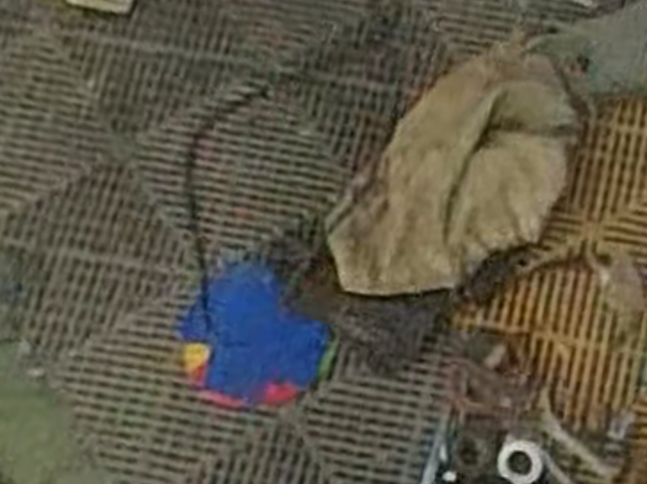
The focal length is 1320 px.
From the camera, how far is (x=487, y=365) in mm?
1412

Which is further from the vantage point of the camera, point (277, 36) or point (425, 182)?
point (277, 36)

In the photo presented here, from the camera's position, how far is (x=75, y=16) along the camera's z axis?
1.660 meters

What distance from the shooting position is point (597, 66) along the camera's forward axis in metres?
1.544

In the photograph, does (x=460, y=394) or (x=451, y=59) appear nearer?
(x=460, y=394)

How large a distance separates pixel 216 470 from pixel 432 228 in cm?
35.0

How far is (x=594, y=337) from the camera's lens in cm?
141.5

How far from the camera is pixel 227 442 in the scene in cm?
145.4

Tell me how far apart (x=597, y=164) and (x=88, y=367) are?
615mm

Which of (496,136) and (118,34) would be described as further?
(118,34)

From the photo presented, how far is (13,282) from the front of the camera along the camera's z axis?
1.571 meters

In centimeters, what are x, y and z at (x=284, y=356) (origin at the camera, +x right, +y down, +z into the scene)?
(-4.1, 12.6, 147.3)

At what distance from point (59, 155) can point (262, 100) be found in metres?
0.242

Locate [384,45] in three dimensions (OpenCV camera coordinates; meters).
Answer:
(0.074, -0.232, 1.597)

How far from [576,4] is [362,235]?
1.247ft

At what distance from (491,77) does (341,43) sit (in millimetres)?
189

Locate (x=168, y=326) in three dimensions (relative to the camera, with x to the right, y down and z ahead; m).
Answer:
(-0.168, 0.095, 1.512)

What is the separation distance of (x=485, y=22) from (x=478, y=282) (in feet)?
1.088

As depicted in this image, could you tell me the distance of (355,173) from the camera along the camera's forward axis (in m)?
1.521

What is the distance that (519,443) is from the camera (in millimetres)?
1375

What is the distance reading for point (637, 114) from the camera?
1.517 meters
